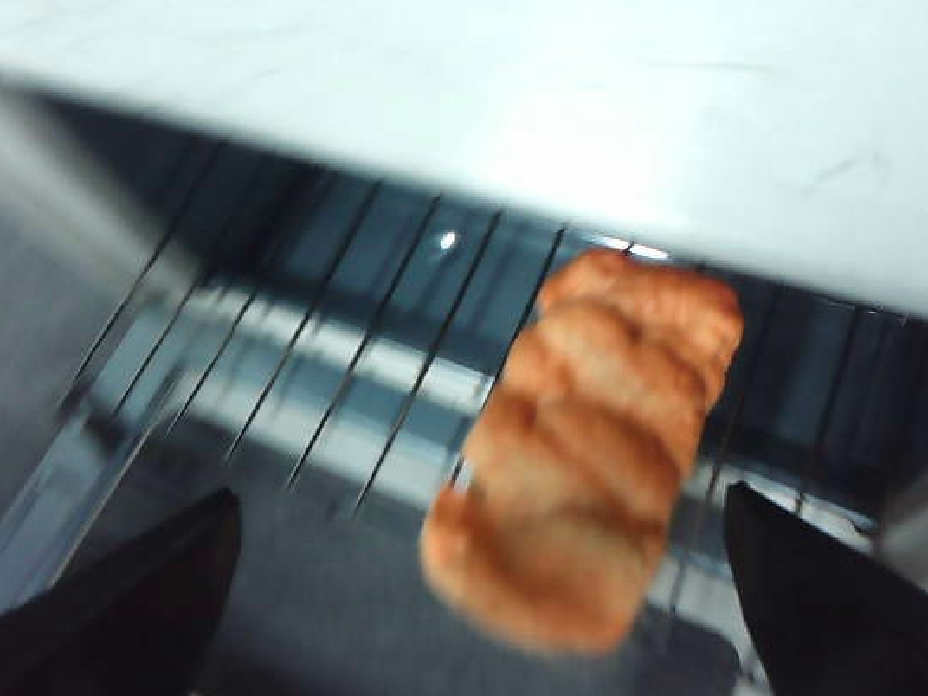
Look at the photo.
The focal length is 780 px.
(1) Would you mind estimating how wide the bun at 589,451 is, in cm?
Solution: Around 5.1 centimetres across.
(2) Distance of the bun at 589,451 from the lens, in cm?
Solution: Roughly 17.9 centimetres.
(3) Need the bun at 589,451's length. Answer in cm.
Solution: 9.5 centimetres end to end.
